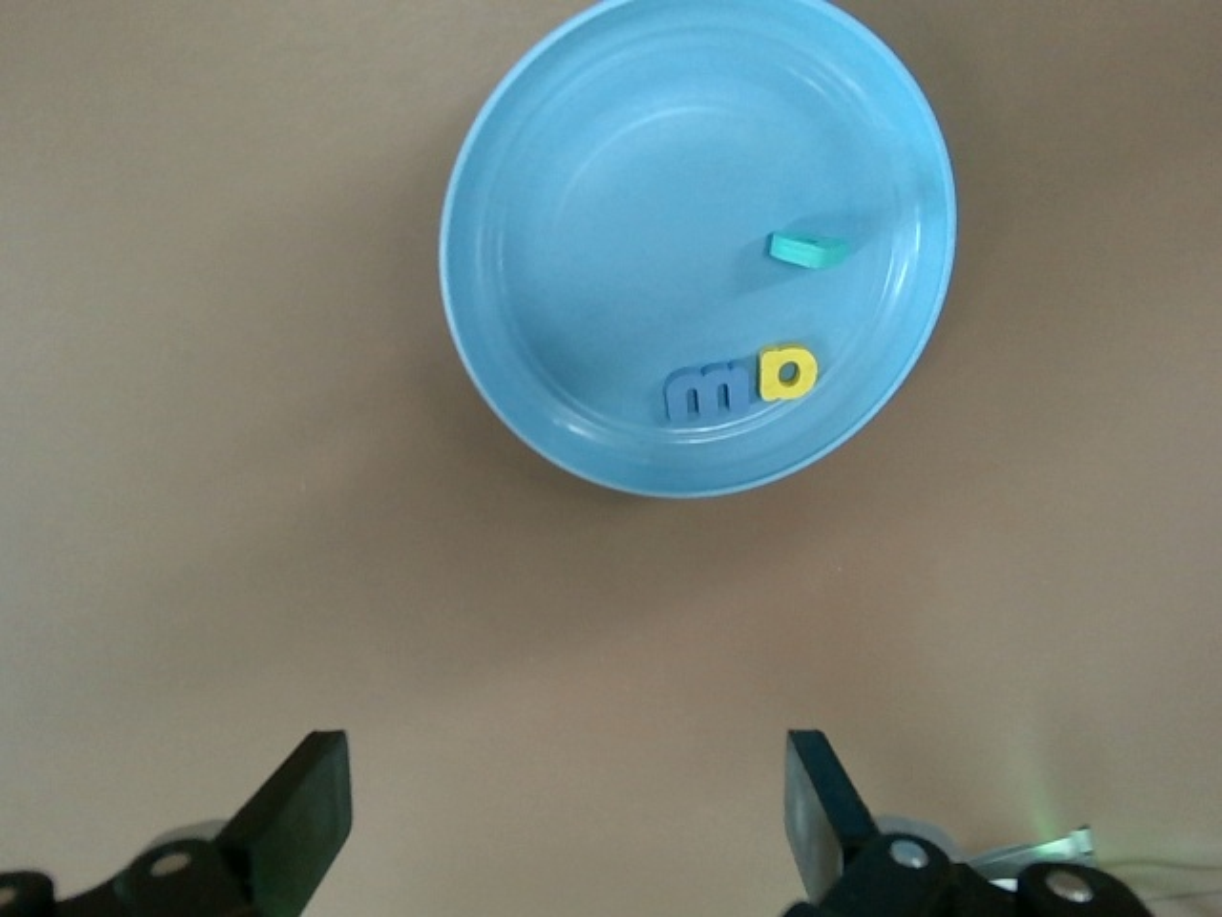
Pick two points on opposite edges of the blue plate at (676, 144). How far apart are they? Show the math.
Physical size ≈ 19.3 cm
Edges: (442, 248), (953, 248)
Size in the image = 953 − 442 = 511 px
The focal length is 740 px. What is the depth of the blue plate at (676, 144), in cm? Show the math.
Depth = focal length × physical size ÷ size in the image = 740 × 19.3 ÷ 511 = 27.9 cm
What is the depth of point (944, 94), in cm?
27.7
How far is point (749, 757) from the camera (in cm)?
45.5
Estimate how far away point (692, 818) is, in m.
0.481
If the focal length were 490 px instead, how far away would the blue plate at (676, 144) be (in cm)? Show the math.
Depth = focal length × physical size ÷ size in the image = 490 × 19.3 ÷ 511 = 18.5 cm
